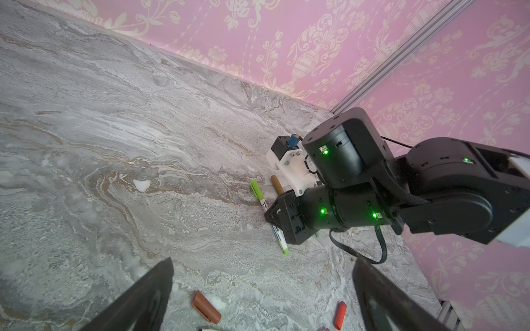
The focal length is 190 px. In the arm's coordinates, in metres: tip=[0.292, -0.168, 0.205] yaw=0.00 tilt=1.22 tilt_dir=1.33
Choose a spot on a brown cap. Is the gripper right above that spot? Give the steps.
Brown cap: pixel (201, 304)
Where the gripper would land: (173, 299)
Error right in the image ≈ 0.031 m
Error up in the image ≈ -0.004 m
Image right, in the arm's axes = (cos(yaw), sin(yaw)) = (cos(0.00), sin(0.00)) = (1.000, 0.000)
Image up, in the arm's axes = (-sin(yaw), cos(yaw)) = (0.000, 1.000)
Move = error right × image right + error up × image up = 0.031 × (1.000, 0.000) + (-0.004) × (0.000, 1.000) = (0.031, -0.004) m
Goal = tip + move = (0.292, -0.168) + (0.031, -0.004) = (0.323, -0.172) m
Length of the move = √(0.031² + (-0.004)²) = 0.031 m
Lined up (within 0.02 m)? 0.031 ≥ 0.02, so no
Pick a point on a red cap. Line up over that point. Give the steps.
Red cap: pixel (341, 312)
Where the gripper would land: (173, 299)
Error right in the image ≈ 0.285 m
Error up in the image ≈ -0.008 m
Image right, in the arm's axes = (cos(yaw), sin(yaw)) = (cos(0.00), sin(0.00)) = (1.000, 0.000)
Image up, in the arm's axes = (-sin(yaw), cos(yaw)) = (0.000, 1.000)
Move = error right × image right + error up × image up = 0.285 × (1.000, 0.000) + (-0.008) × (0.000, 1.000) = (0.285, -0.008) m
Goal = tip + move = (0.292, -0.168) + (0.285, -0.008) = (0.577, -0.176) m
Length of the move = √(0.285² + (-0.008)²) = 0.285 m
Lined up before moving (within 0.02 m)? 0.285 ≥ 0.02, so no
